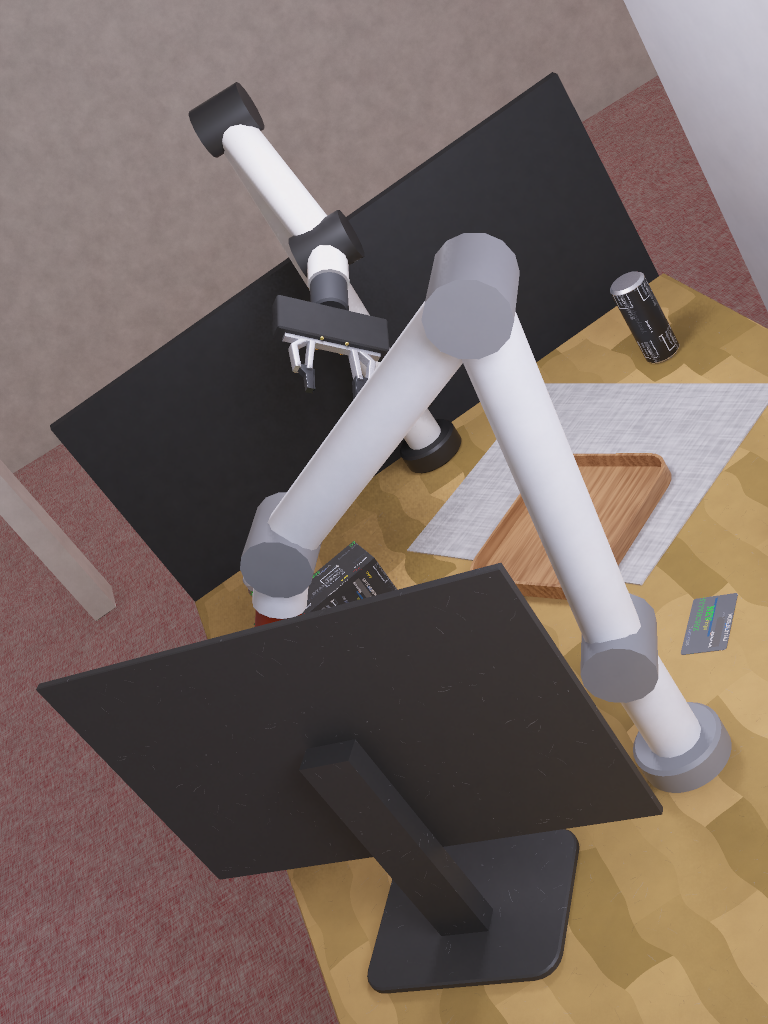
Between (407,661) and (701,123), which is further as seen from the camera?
(701,123)

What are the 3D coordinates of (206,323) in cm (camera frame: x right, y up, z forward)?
(-27.1, 28.8, 206.2)

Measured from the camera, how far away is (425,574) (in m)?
1.886

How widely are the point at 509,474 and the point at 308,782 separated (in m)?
0.783

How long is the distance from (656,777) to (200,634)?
2.376 metres

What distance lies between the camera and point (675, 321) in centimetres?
204.2

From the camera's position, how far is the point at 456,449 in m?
2.086

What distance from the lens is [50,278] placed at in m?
4.927

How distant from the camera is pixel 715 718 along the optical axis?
1357 millimetres

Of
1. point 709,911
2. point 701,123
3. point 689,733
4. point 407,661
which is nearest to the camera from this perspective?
point 407,661

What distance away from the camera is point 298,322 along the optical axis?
5.668ft

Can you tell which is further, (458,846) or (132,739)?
(458,846)

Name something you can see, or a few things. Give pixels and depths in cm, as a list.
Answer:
- can (644, 317): 192.8 cm
- monitor (382, 765): 124.4 cm

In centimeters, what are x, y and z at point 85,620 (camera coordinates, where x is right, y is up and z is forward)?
(-88.7, -32.2, 401.5)

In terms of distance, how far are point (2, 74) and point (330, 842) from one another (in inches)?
152.89

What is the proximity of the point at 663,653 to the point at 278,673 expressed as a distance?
52.2cm

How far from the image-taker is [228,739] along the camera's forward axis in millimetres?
1274

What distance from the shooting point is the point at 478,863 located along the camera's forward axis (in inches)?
55.64
